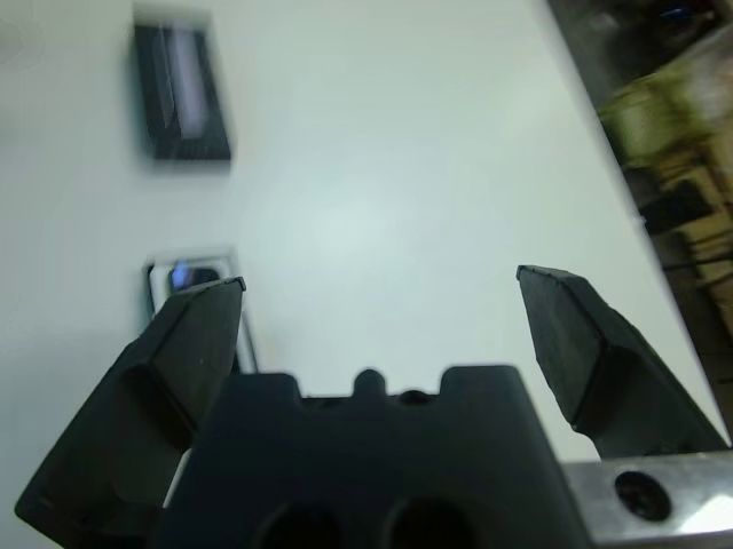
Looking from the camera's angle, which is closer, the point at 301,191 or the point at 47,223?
the point at 47,223

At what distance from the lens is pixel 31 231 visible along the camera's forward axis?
19.7cm

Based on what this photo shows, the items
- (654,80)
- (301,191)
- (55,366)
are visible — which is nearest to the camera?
(55,366)

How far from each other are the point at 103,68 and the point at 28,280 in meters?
0.166

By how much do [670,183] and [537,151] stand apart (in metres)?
1.868

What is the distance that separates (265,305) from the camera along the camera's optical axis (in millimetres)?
240

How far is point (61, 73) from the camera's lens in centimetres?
22.8

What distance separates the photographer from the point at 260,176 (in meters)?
0.269

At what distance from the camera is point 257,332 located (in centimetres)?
23.2

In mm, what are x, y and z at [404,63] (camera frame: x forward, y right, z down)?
(379, 30, -258)

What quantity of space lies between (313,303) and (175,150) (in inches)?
5.48

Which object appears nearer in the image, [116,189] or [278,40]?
[116,189]

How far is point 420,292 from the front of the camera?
0.298 m

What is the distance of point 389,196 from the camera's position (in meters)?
0.316

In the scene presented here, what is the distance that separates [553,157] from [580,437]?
34.6cm

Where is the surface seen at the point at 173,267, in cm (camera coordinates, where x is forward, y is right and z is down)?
(20.4, -12.3, -1.6)

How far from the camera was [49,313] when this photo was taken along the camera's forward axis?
190 mm

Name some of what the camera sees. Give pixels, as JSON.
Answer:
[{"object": "box", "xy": [196, 278]}]
